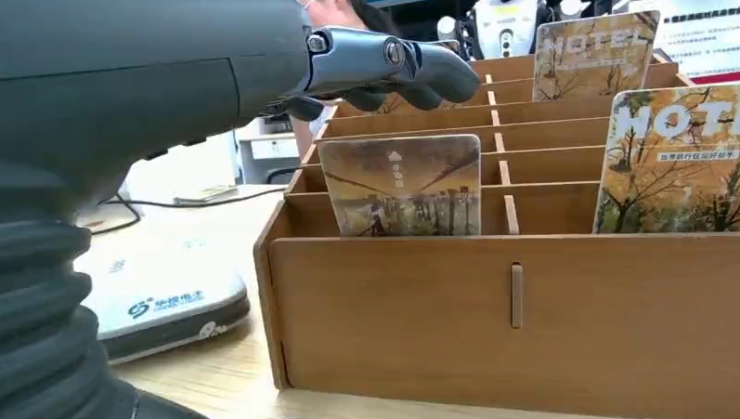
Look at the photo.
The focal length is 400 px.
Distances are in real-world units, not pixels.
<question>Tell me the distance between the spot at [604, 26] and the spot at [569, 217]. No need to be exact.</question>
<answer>I get 11 cm.</answer>
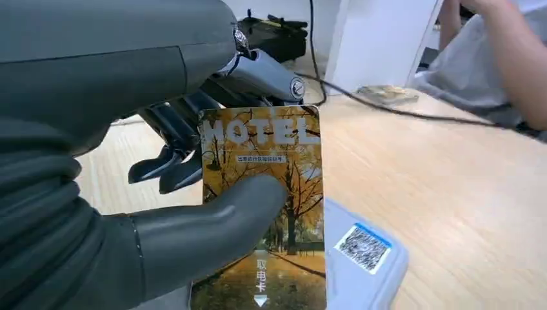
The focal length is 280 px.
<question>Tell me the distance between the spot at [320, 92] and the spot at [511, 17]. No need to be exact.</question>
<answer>I get 30 cm.</answer>
